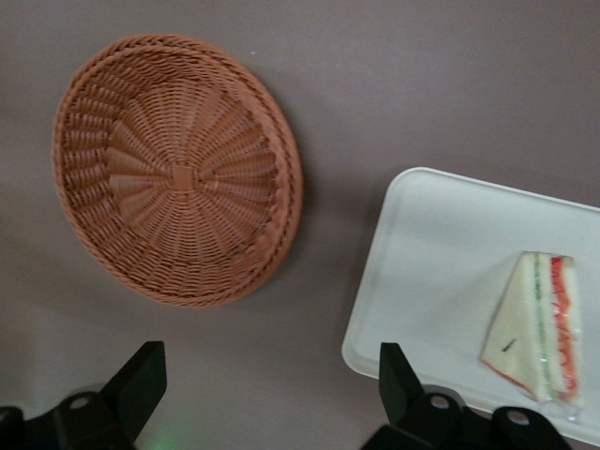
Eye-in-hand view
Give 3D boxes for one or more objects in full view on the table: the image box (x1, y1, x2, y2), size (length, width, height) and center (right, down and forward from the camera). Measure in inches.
1. brown wicker basket: [53, 35, 303, 307], [11.0, 11.0, 2.3], [-5.2, -2.0, 16.3] in

